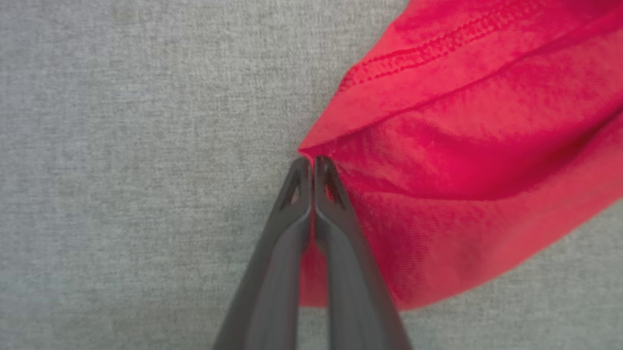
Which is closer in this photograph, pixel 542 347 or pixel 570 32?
pixel 570 32

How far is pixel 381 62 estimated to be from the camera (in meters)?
0.097

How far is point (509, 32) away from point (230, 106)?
0.097 meters

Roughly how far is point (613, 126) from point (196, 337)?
159 millimetres

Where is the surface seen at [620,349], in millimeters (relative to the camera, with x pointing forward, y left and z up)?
(116, -121, -68)

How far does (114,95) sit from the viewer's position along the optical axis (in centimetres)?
9.8

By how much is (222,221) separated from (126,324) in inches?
2.02

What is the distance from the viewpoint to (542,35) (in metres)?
0.094

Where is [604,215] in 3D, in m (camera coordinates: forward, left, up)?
(0.105, -0.104, -0.014)

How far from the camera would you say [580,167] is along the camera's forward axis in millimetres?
95

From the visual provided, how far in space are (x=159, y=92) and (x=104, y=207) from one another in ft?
0.144

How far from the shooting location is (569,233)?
4.15 inches

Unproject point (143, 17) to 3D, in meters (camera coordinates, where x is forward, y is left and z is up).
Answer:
(0.097, 0.059, 0.055)

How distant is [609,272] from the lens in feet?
0.356

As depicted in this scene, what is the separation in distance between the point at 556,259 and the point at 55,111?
184 millimetres

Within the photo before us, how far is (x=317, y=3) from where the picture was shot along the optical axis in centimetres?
9.7

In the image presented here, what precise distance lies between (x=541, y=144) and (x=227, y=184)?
0.105m

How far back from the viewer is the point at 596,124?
97mm

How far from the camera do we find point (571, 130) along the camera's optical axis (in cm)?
9.6
